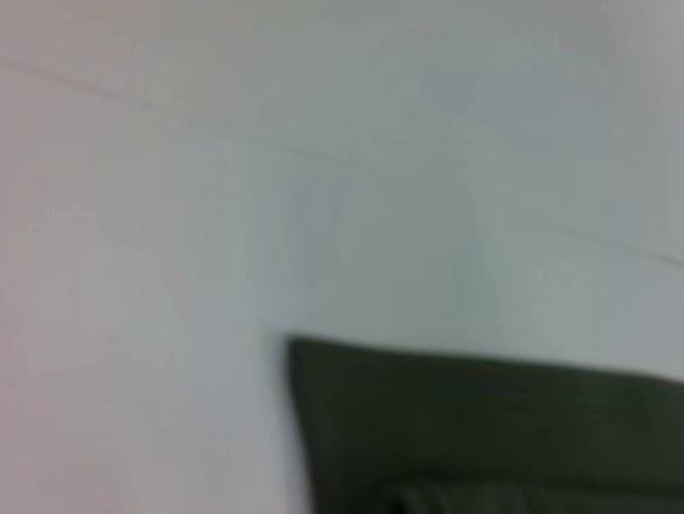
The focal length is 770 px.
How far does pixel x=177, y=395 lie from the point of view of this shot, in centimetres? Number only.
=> 25.3
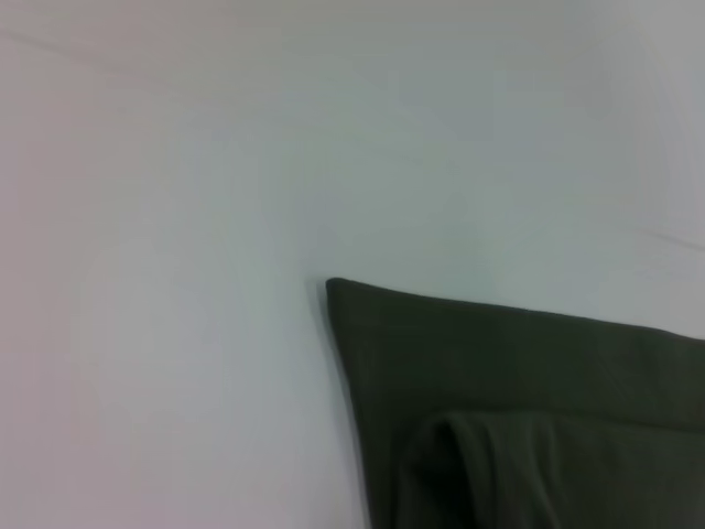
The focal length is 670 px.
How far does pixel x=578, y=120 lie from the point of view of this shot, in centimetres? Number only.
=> 44.9
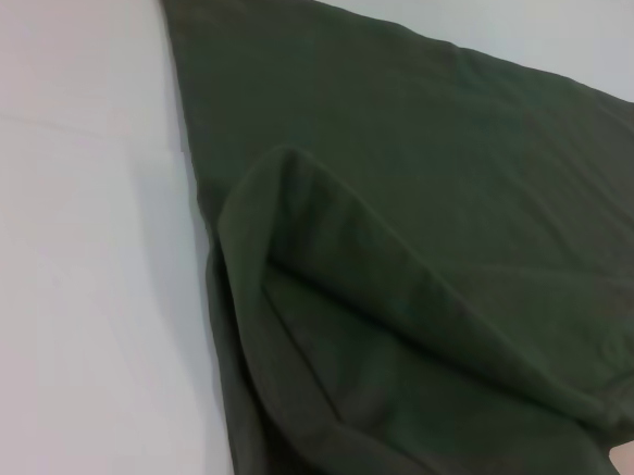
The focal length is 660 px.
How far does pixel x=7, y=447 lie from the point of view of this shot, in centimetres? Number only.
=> 18.7
